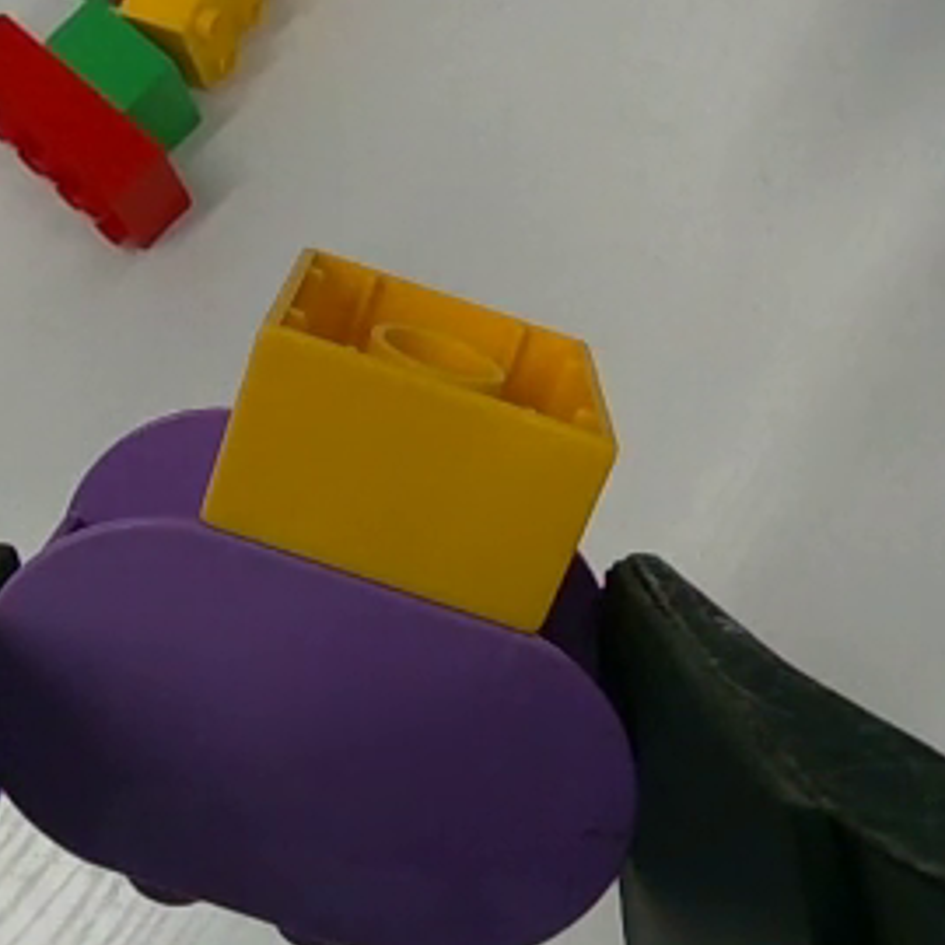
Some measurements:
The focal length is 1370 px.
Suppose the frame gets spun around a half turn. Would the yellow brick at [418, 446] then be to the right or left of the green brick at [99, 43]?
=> Left.
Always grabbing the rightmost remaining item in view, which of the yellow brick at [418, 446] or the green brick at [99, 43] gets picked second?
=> The green brick.
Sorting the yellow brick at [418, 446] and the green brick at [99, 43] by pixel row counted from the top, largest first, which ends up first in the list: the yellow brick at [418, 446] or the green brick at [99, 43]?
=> The yellow brick.
